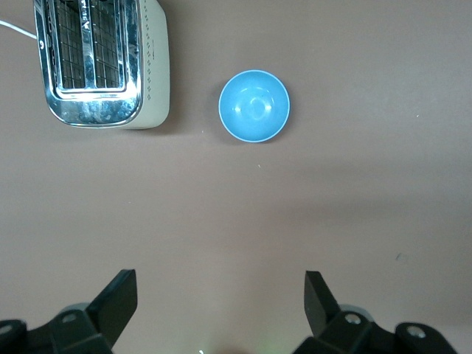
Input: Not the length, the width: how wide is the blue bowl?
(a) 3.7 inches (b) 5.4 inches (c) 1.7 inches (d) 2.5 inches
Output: b
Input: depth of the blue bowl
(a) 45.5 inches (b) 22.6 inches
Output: b
